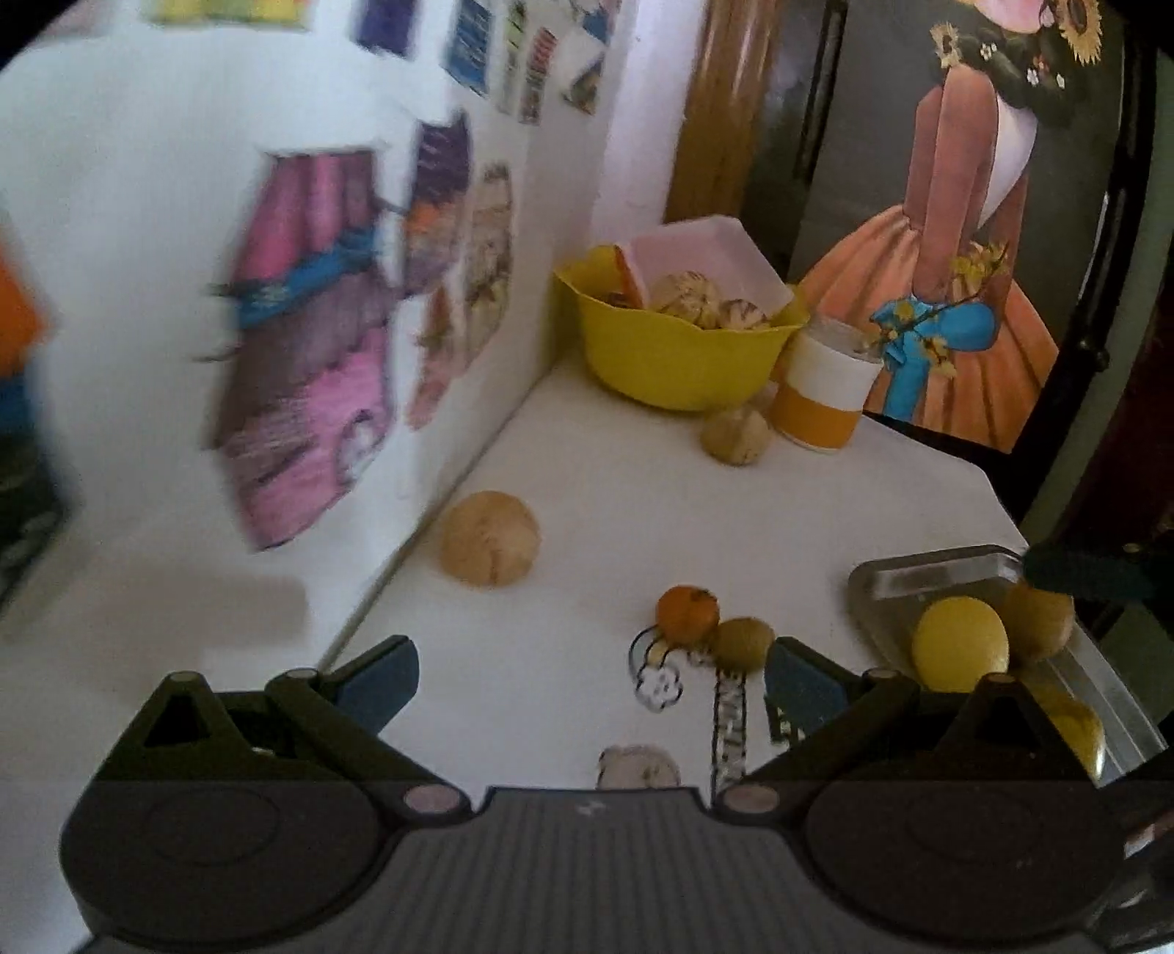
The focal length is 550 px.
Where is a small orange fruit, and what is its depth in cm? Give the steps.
Position in the image: (687, 610)
Edge pixels: (656, 616), (719, 616)
Span in pixels = 719 - 656 = 63 px
Actual span: about 2.9 cm
Distance = focal length * actual span / span in pixels = 550 * 2.9 / 63 = 25.3 cm
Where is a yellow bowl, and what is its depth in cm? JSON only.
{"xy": [674, 365], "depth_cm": 38.8}
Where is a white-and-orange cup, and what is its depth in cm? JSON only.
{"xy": [829, 376], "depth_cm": 40.5}
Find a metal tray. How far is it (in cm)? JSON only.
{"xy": [890, 594], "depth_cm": 29.9}
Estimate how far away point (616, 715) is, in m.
0.211
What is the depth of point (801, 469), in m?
0.411
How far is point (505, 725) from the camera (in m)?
0.198
